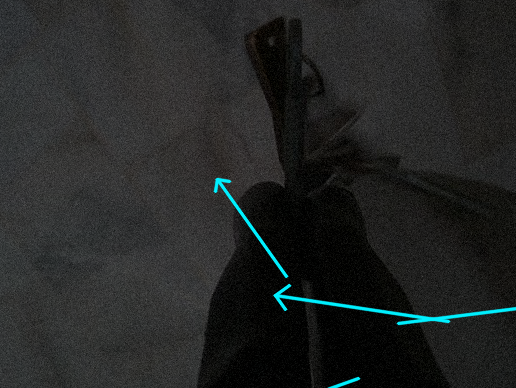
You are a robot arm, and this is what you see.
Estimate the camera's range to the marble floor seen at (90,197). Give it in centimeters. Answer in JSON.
{"estimate_cm": 65.0}
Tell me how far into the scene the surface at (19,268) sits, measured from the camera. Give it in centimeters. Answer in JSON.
{"estimate_cm": 67.7}
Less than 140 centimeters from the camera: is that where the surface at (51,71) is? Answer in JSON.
{"estimate": true}
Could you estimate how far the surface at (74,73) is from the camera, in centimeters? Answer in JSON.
{"estimate_cm": 62.4}
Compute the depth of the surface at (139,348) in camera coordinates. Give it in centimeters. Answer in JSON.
{"estimate_cm": 68.7}
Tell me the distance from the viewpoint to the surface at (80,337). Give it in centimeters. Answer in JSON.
{"estimate_cm": 68.5}
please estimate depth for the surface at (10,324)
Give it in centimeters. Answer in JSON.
{"estimate_cm": 69.3}
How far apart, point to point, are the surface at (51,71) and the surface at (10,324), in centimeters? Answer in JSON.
{"estimate_cm": 48.5}
